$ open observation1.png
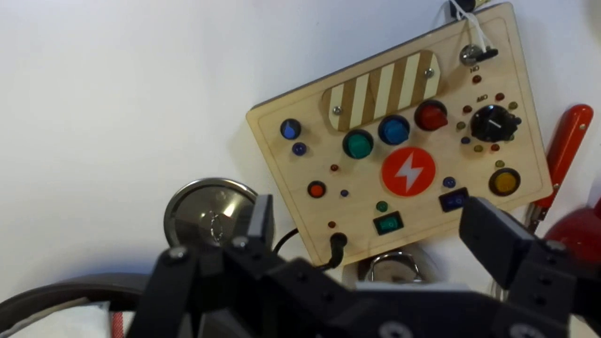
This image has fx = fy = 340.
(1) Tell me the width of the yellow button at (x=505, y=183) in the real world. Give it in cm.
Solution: I'd put it at 2.2cm.
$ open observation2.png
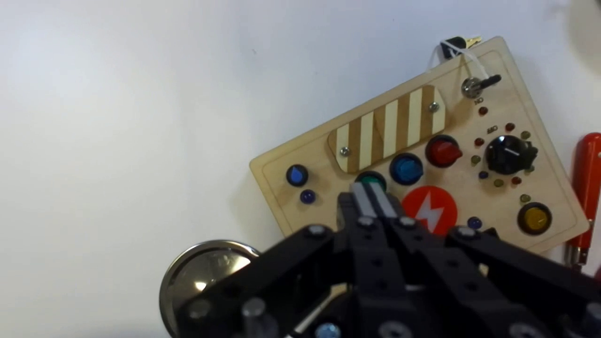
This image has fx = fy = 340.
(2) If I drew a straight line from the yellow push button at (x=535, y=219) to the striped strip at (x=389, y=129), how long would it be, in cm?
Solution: I get 11.3cm.
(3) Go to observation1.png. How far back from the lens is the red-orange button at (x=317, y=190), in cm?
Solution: Roughly 25.9cm.
